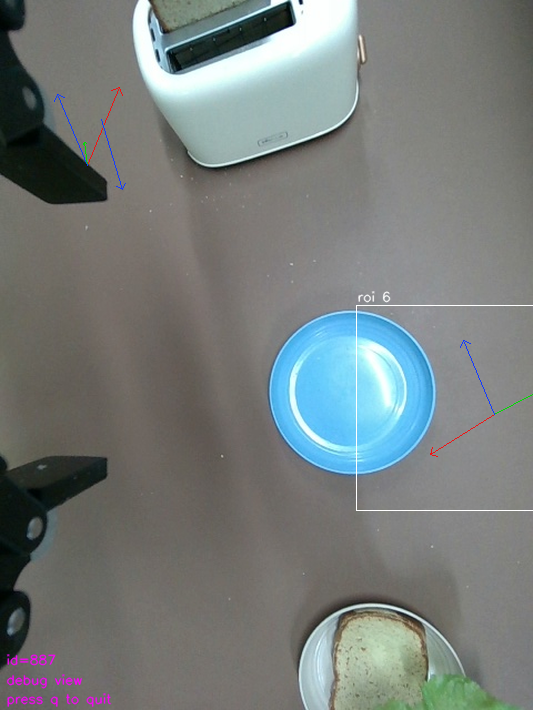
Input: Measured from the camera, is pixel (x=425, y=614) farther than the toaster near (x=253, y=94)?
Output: yes
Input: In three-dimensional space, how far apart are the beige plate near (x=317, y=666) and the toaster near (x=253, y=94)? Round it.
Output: 67 cm
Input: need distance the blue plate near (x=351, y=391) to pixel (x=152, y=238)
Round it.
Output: 34 cm
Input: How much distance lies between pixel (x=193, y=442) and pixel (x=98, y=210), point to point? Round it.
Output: 36 cm
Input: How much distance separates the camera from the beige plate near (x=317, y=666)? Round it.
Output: 54 cm
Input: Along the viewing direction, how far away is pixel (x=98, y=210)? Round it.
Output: 62 cm
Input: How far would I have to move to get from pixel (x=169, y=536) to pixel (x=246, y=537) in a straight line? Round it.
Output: 11 cm
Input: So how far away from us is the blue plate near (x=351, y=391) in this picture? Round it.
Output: 54 cm
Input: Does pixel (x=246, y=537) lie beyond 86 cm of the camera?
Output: no
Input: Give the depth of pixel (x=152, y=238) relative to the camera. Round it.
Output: 60 cm
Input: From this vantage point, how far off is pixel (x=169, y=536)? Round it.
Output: 59 cm
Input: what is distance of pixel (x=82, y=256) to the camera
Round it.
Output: 62 cm
